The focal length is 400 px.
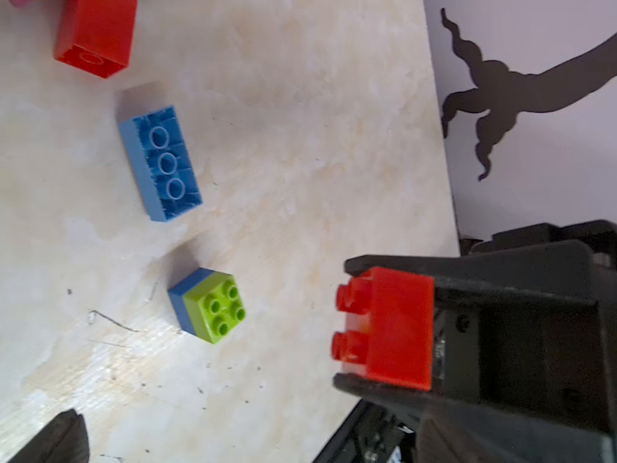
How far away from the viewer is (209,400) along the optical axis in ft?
1.01

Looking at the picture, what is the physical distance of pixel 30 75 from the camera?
0.652 feet

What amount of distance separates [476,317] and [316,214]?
219 mm

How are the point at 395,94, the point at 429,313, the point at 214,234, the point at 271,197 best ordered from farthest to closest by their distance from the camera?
1. the point at 395,94
2. the point at 271,197
3. the point at 214,234
4. the point at 429,313

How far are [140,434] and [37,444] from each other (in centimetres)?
21.8

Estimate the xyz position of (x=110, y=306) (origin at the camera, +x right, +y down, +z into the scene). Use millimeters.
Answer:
(-126, 44, 242)

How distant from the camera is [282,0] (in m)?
0.35

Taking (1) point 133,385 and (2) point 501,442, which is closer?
(2) point 501,442

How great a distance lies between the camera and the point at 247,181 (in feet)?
1.07

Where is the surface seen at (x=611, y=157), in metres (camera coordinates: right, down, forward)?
(0.387, -0.093, 0.591)

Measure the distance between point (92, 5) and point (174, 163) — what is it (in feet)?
0.31

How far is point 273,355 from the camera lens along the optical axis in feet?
1.18

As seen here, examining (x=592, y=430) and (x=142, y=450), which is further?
(x=142, y=450)

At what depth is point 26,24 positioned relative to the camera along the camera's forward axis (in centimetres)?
19.5

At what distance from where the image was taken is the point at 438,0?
2.040 feet

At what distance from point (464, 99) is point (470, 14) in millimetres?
114

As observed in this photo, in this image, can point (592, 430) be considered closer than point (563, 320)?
Yes

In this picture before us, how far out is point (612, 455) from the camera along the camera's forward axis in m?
0.14

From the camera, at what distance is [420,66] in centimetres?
55.3

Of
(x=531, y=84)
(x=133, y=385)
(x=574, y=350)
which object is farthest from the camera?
(x=531, y=84)

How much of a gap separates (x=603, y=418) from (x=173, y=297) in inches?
8.80

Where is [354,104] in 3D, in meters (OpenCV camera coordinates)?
(0.046, -0.128, 0.438)

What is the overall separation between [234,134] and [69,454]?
0.26 meters
